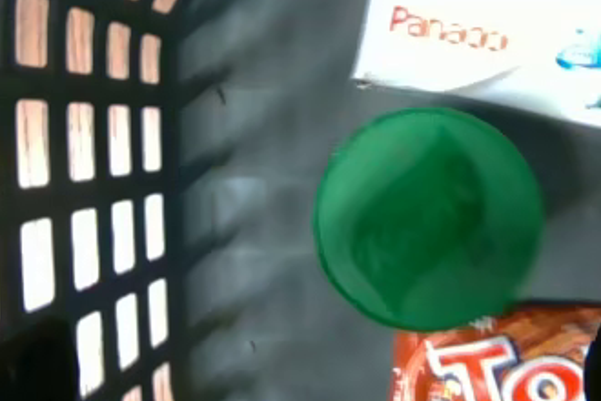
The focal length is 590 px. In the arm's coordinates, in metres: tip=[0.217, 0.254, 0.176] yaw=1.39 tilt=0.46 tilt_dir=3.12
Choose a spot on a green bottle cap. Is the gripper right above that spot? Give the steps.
Green bottle cap: pixel (428, 217)
Spot straight below the gripper: (348, 267)
Offset right in the picture ≈ 0.022 m
Offset up in the picture ≈ 0.014 m
Picture right, in the arm's axes = (cos(yaw), sin(yaw)) = (cos(1.39), sin(1.39)) = (0.180, 0.984)
Picture up, in the arm's axes = (-sin(yaw), cos(yaw)) = (-0.984, 0.180)
Move = offset right × picture right + offset up × picture up = 0.022 × (0.180, 0.984) + 0.014 × (-0.984, 0.180) = (-0.010, 0.024) m
Target = tip + move = (0.217, 0.254) + (-0.010, 0.024) = (0.207, 0.278) m
Distance to move = √((-0.010)² + 0.024²) = 0.026 m
Lined up (within 0.02 m)? 0.026 ≥ 0.02, so no
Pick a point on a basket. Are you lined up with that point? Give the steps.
Basket: pixel (19, 90)
Spot straight below the gripper: (348, 267)
Offset right in the picture ≈ -0.091 m
Offset up in the picture ≈ 0.047 m
Picture right, in the arm's axes = (cos(yaw), sin(yaw)) = (cos(1.39), sin(1.39)) = (0.180, 0.984)
Picture up, in the arm's axes = (-sin(yaw), cos(yaw)) = (-0.984, 0.180)
Move = offset right × picture right + offset up × picture up = -0.091 × (0.180, 0.984) + 0.047 × (-0.984, 0.180) = (-0.063, -0.081) m
Target = tip + move = (0.217, 0.254) + (-0.063, -0.081) = (0.154, 0.173) m
Distance to move = √((-0.063)² + (-0.081)²) = 0.103 m
Lined up (within 0.02 m)? 0.103 ≥ 0.02, so no
